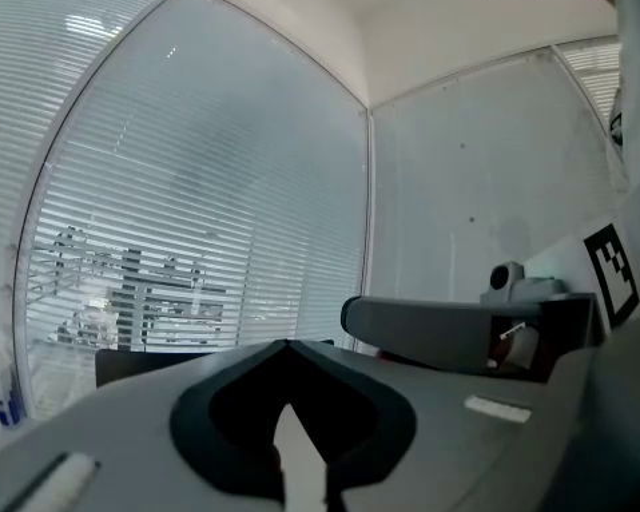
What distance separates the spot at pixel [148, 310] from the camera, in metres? 0.356 metres
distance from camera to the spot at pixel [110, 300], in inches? 11.6 inches
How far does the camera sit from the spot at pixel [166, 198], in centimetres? 38.1 centimetres
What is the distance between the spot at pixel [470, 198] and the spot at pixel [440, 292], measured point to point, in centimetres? 39.4 centimetres
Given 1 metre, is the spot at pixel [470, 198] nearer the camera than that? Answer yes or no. Yes
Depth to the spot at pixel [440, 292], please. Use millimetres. 770 millimetres
